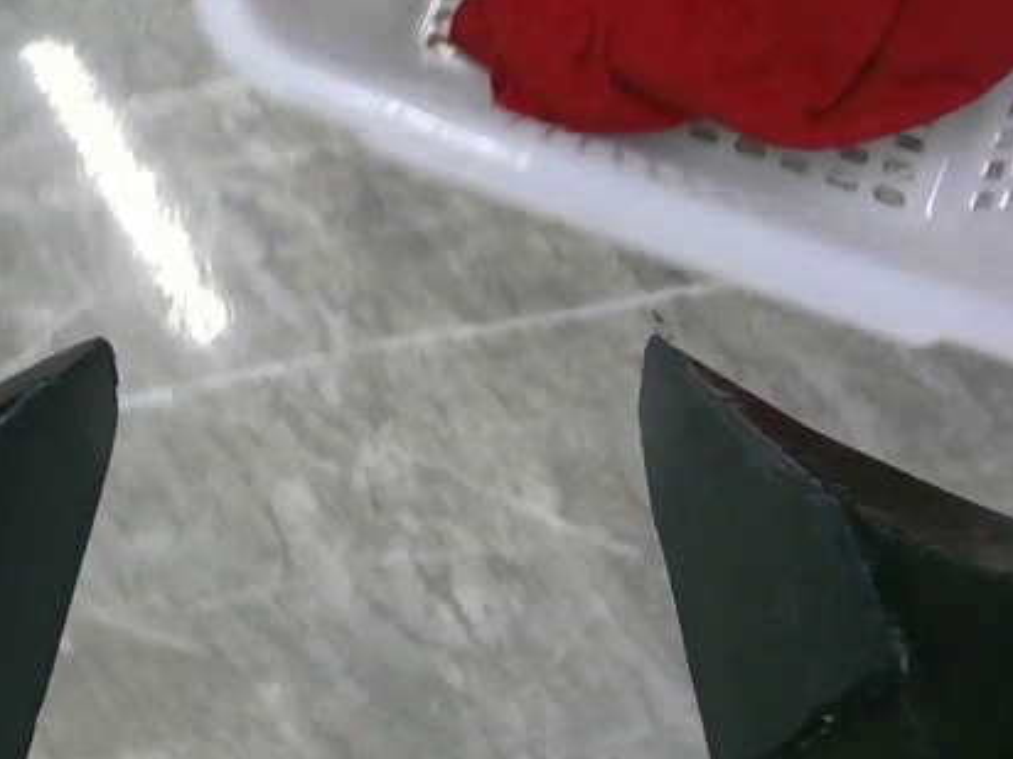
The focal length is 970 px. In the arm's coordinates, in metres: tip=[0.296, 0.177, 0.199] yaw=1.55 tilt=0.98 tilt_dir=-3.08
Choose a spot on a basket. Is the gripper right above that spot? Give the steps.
Basket: pixel (1009, 227)
Where the gripper would land: (461, 353)
Error right in the image ~ 0.165 m
Error up in the image ~ 0.038 m
Image right, in the arm's axes = (cos(yaw), sin(yaw)) = (cos(1.55), sin(1.55)) = (0.021, 1.000)
Image up, in the arm's axes = (-sin(yaw), cos(yaw)) = (-1.000, 0.021)
Move = error right * image right + error up * image up = 0.165 * (0.021, 1.000) + 0.038 * (-1.000, 0.021) = (-0.035, 0.166) m
Target = tip + move = (0.296, 0.177) + (-0.035, 0.166) = (0.261, 0.343) m
Distance to move = sqrt((-0.035)**2 + 0.166**2) = 0.170 m
Lined up (within 0.02 m)? 0.170 >= 0.02, so no
